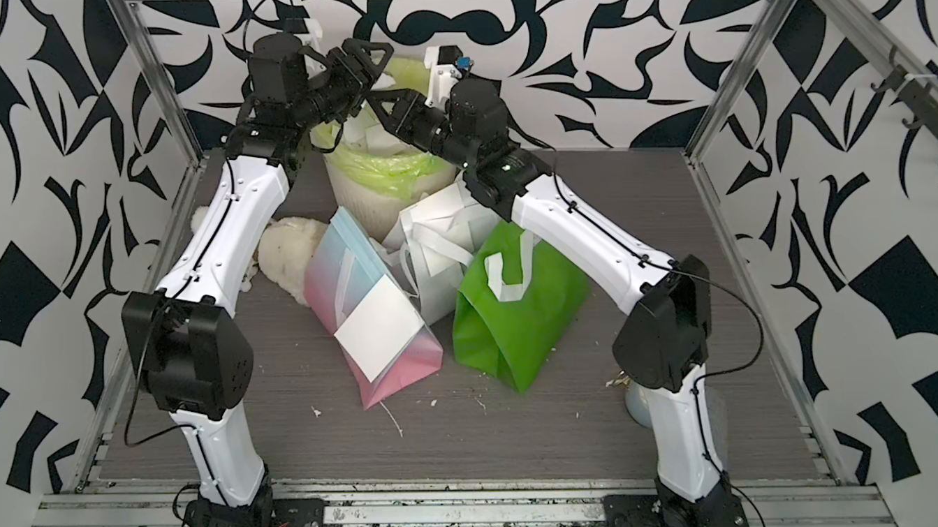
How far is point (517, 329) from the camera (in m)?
0.811
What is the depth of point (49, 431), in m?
0.800
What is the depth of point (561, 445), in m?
0.832
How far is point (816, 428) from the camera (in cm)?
89.3
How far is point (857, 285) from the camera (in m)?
0.835
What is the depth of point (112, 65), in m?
0.995
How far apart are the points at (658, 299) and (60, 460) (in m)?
0.900
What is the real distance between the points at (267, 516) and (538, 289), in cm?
49.3
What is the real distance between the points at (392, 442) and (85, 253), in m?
0.600
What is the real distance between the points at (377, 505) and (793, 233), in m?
0.859
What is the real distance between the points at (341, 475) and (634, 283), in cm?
54.0
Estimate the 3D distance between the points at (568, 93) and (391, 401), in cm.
75.6
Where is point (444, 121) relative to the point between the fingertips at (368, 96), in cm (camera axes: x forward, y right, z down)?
-7.6, 10.8, 4.8
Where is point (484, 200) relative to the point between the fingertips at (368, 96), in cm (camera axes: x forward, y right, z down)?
-12.7, 15.5, 15.4
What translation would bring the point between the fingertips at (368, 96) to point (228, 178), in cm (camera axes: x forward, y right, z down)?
-20.8, -12.8, 13.0
